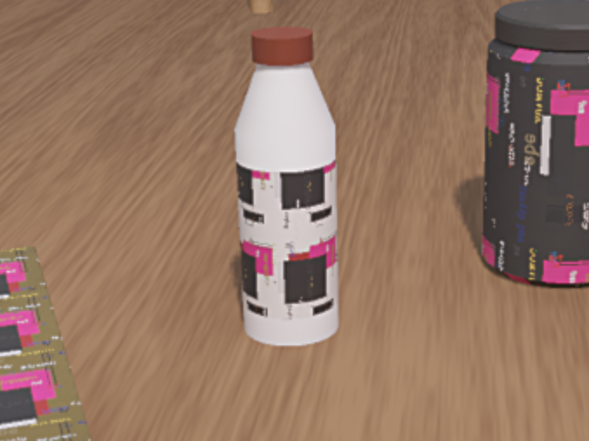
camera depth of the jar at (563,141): 65.8 cm.
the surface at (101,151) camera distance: 96.5 cm.
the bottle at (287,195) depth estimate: 60.7 cm.
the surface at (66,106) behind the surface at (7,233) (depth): 29.4 cm.
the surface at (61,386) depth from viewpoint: 47.5 cm.
